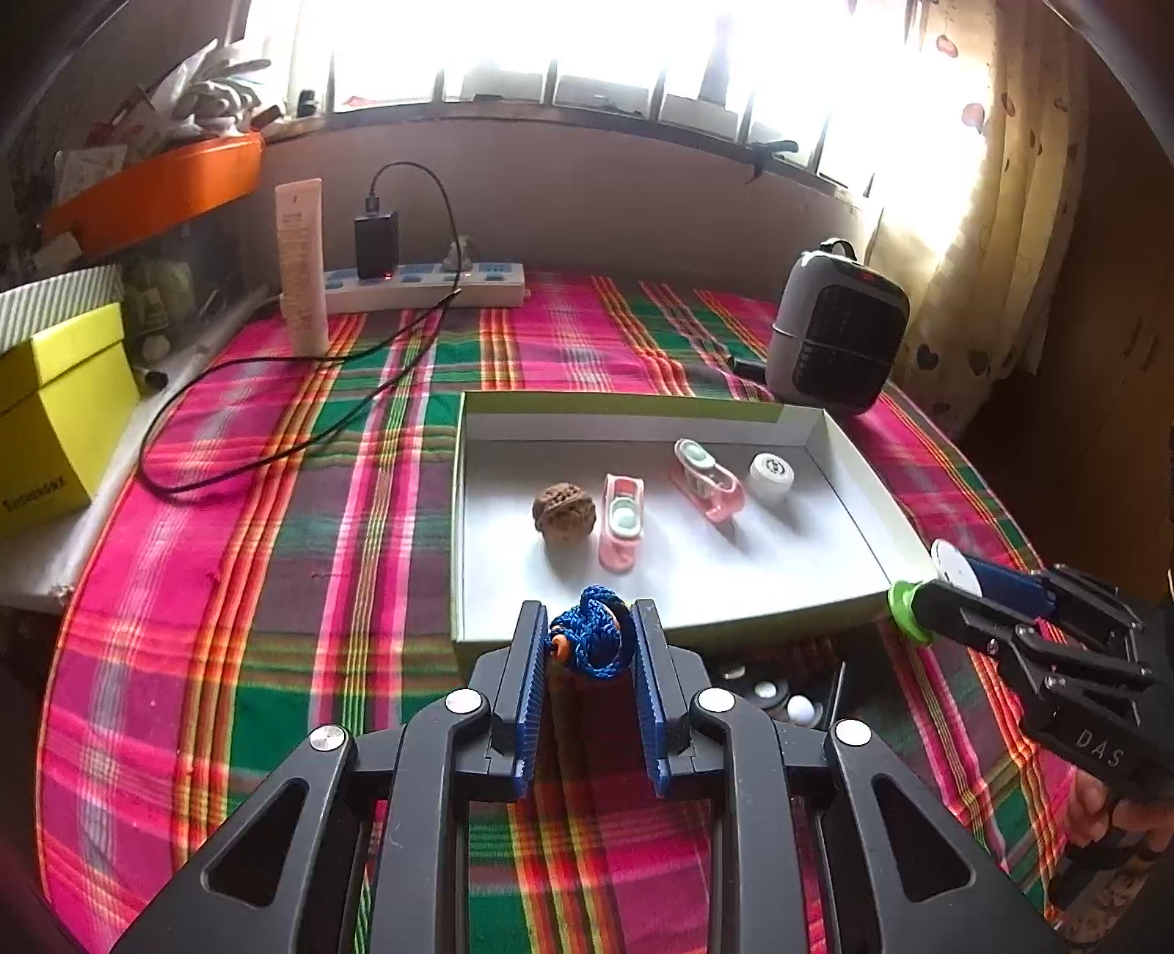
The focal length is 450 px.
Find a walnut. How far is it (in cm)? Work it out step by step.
Location: (564, 508)
Edges: (532, 512), (595, 512)
Size in the image = 595 - 532 = 63 px
Physical size ≈ 2.9 cm
Depth = focal length · physical size / size in the image = 450 · 2.9 / 63 = 20.7 cm
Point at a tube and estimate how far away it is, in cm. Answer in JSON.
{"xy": [299, 200], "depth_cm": 22.2}
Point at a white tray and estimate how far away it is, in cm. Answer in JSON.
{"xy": [813, 564], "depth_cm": 22.7}
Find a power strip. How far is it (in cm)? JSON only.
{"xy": [491, 282], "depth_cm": 39.1}
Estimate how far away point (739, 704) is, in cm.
7.6
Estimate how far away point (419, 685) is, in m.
0.155
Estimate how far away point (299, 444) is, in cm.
23.6
